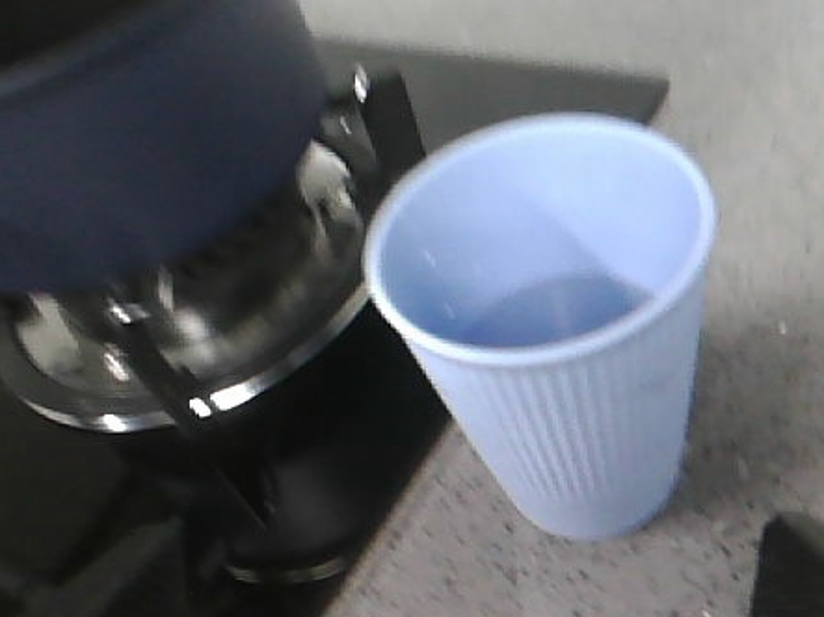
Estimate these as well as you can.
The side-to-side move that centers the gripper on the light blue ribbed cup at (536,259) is 2cm to the right.
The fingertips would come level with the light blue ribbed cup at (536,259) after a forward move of 15cm.
